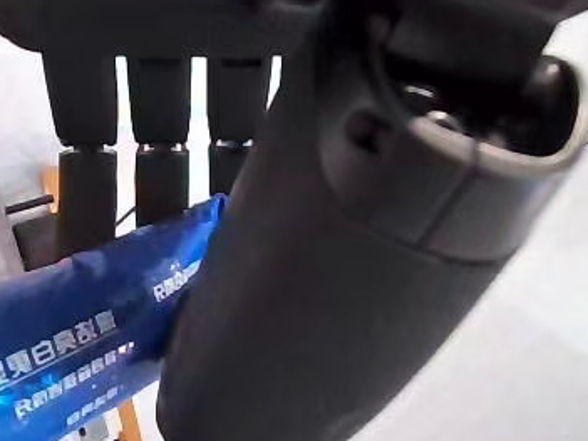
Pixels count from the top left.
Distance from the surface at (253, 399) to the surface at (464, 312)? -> 3.3 cm
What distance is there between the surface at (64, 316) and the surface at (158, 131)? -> 6.3 cm
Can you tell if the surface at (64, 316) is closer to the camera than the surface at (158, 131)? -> yep
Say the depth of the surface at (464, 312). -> 7.1 cm
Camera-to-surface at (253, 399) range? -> 7.8 cm
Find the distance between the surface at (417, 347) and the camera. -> 7.1 cm
